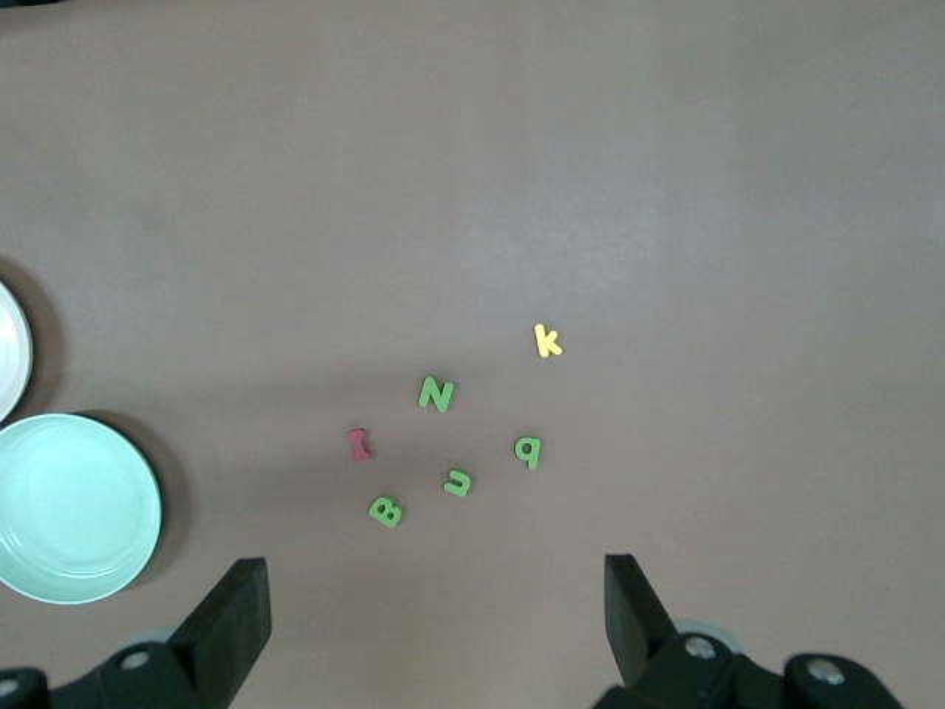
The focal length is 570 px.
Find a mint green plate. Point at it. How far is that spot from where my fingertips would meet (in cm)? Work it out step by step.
Where the fingertips would meet: at (437, 565), depth ≈ 16.4 cm
Mint green plate: at (80, 495), depth ≈ 59.3 cm
Forward = object depth − fingertip depth = 59.3 − 16.4 = 42.9 cm
Right of the fingertips ≈ -40.3 cm
Down from the fingertips ≈ 8.6 cm
Distance = √(forward² + right² + down²) = √(42.9² + (-40.3)² + 8.6²) = 59.5 cm
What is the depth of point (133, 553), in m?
0.59
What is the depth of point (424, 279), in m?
0.57
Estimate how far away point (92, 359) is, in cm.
58.6
